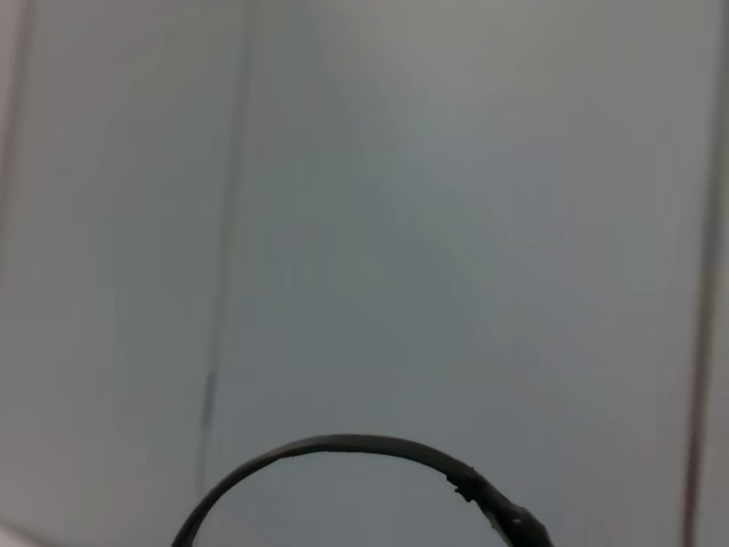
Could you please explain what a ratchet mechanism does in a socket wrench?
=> It lets the handle swing back freely while turning the fastener in only one direction.
What's the distance between the point at (329, 329) and the spot at (343, 448)? Give it in meters. Answer in a sentence.
=> In the real scene, the point at (329, 329) and the spot at (343, 448) are separated by 0.088m, point to point.
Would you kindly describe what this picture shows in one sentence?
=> A dark, curved, cable-like loop arches up from the bottom edge in front of a blurry, plain grey surface with a few roughly vertical seam-like lines.
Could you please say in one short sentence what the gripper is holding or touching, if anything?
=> No gripper fingers can be seen in the photo, and nothing is visibly being held.
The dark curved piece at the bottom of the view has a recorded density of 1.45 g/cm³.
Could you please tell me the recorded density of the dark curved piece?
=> Its recorded density is 1.45 g/cm³.
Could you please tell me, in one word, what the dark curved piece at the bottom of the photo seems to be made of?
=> Plastic
As seen in the photo, which lies farther from the camera: the point at (129, 94) or the point at (329, 329)? Answer in a sentence.
=> In this photo, of the point at (129, 94) and the point at (329, 329), the more distant one is the point at (129, 94).
When you look at this picture and think about how far things are from the camera, which would you say is nearer, the spot at (343, 448) or the point at (230, 97)? Answer in a sentence.
=> When the spot at (343, 448) and the point at (230, 97) are compared by distance to the camera, the closer is the spot at (343, 448).
